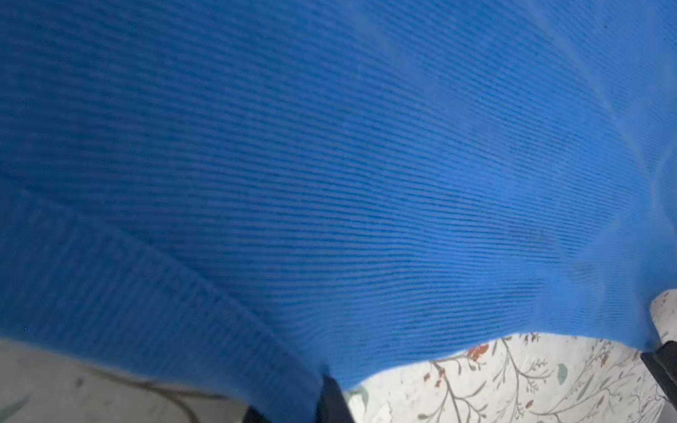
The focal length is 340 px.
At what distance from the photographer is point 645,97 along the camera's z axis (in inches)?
6.38

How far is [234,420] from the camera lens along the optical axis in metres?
0.09

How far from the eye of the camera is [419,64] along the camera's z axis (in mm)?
86

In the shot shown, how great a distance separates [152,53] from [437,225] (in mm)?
85

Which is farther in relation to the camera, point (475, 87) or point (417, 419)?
point (417, 419)

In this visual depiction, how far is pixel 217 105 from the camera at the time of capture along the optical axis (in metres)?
0.06

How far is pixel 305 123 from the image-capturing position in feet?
0.24

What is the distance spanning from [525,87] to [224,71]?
9.4 cm

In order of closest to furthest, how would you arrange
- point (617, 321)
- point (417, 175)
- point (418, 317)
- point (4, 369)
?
point (4, 369)
point (417, 175)
point (418, 317)
point (617, 321)

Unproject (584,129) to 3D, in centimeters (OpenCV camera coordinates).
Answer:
(9.3, -3.0, 13.9)

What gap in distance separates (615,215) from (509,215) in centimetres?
9.3

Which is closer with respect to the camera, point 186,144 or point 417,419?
point 186,144

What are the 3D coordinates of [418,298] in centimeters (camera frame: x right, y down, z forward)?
(2.5, 2.6, 11.3)

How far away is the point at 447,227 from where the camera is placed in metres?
0.11

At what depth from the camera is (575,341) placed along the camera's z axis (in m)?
0.22

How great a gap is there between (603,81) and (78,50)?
0.552 ft

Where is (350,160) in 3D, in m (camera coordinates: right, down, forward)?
(0.002, -0.012, 0.082)

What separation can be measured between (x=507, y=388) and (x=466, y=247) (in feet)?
0.37

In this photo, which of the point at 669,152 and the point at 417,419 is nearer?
the point at 417,419

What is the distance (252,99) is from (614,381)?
36.2 centimetres

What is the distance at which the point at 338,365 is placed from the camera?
0.338ft

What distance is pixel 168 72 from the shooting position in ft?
0.19

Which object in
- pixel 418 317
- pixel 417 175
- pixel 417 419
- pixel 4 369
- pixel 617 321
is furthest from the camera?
pixel 617 321
